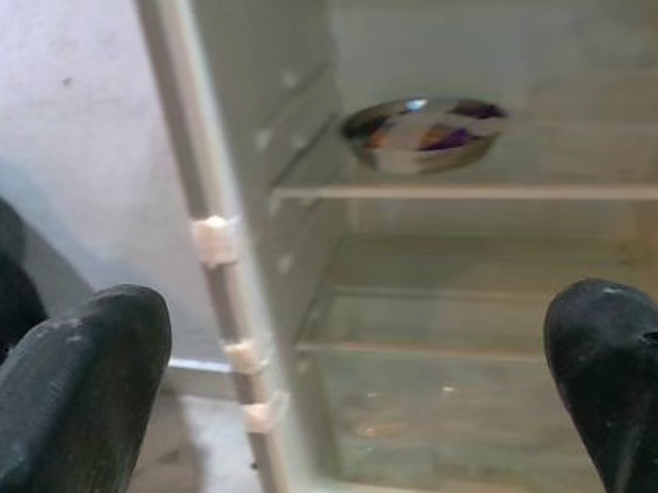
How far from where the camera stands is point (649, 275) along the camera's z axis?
0.69 meters

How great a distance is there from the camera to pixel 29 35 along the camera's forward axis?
37.45 inches

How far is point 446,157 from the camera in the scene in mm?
548

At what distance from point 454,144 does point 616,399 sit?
0.49 meters

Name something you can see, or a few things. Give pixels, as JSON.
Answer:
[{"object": "shelves", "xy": [503, 191]}]

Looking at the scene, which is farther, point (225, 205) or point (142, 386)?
point (225, 205)

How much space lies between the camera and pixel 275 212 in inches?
23.22

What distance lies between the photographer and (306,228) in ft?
2.22

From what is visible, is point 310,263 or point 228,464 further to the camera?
point 228,464

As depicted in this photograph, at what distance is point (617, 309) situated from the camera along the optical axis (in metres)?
0.09

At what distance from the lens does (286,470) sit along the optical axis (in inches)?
26.08

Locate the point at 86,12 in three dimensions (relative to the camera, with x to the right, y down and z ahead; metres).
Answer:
(-0.350, -0.335, 0.911)

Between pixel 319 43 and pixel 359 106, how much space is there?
0.11 m

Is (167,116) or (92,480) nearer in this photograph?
(92,480)

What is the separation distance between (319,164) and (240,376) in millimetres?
218

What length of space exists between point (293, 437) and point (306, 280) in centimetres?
17.1

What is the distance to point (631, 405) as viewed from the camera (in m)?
0.08

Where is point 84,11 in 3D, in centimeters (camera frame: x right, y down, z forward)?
(-35.2, -33.7, 91.1)
